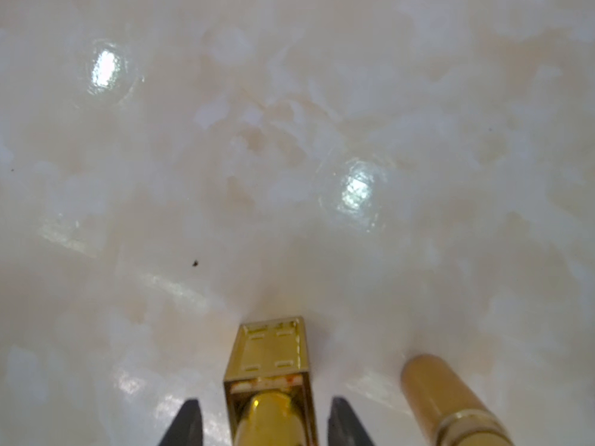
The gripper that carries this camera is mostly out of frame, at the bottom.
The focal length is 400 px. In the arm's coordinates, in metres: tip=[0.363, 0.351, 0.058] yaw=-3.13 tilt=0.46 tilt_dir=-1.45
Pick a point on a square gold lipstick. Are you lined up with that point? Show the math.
Square gold lipstick: pixel (268, 433)
Going straight down, the gripper lands at: (266, 427)
Error right in the picture ≈ 0.001 m
Error up in the picture ≈ 0.005 m
Picture right, in the arm's axes = (cos(yaw), sin(yaw)) = (cos(-3.13), sin(-3.13)) = (-1.000, -0.012)
Picture up, in the arm's axes = (-sin(yaw), cos(yaw)) = (0.012, -1.000)
Move = error right · picture right + error up · picture up = 0.001 · (-1.000, -0.012) + 0.005 · (0.012, -1.000) = (-0.001, -0.005) m
New position = tip + move = (0.363, 0.351) + (-0.001, -0.005) = (0.362, 0.346) m
Distance to move = √((-0.001)² + (-0.005)²) = 0.005 m
Lined up (within 0.02 m)? 0.005 < 0.02, so yes
